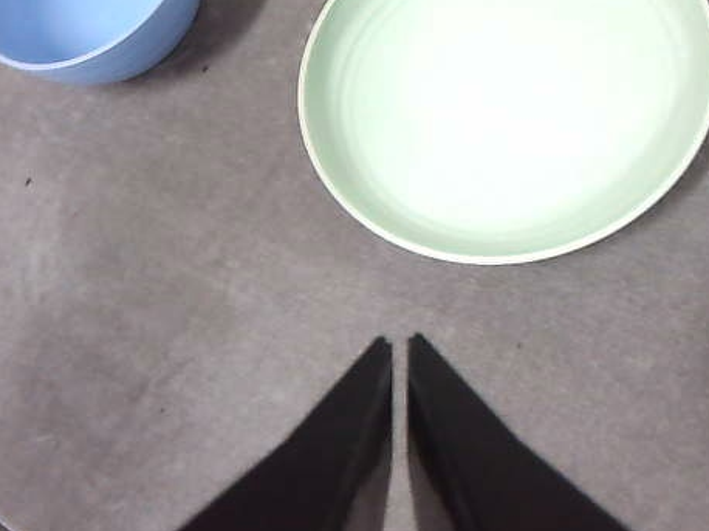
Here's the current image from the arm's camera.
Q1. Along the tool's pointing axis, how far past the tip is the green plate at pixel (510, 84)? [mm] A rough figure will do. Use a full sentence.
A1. The gripper's remaining advance to be level with the green plate is 244 millimeters.

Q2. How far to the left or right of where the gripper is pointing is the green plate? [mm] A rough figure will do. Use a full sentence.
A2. To line the gripper up with the green plate, it needs to move 57 millimeters right.

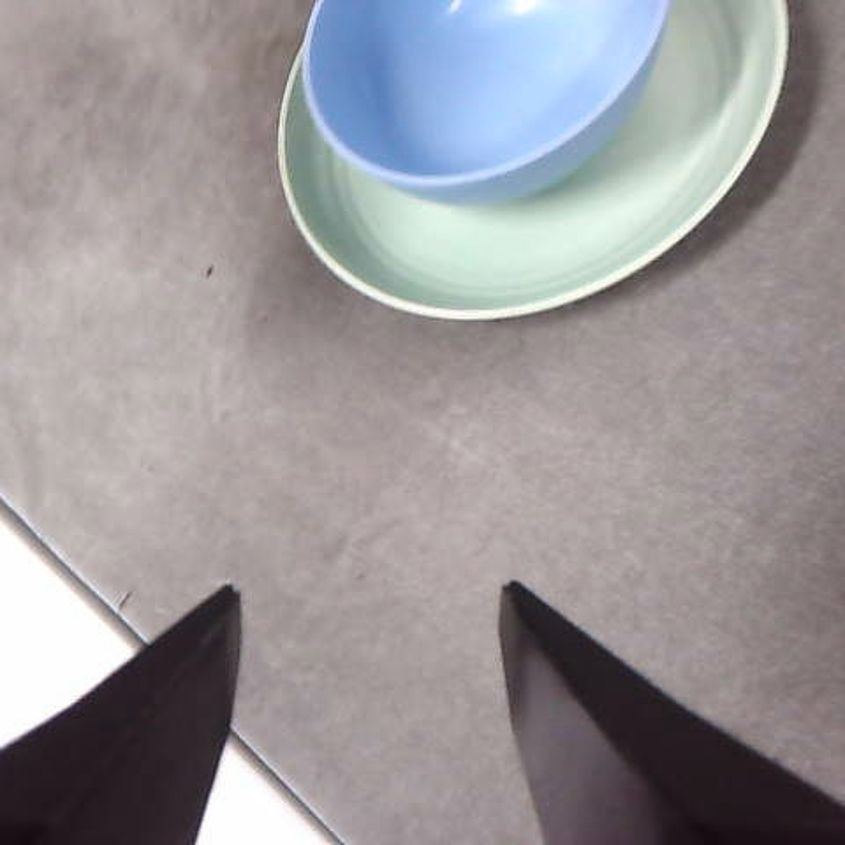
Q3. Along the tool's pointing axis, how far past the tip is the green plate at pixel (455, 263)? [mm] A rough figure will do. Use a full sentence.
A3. The gripper's remaining advance to be level with the green plate is 223 millimeters.

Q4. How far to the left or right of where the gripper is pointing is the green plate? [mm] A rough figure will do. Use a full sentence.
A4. To line the gripper up with the green plate, it needs to move 36 millimeters right.

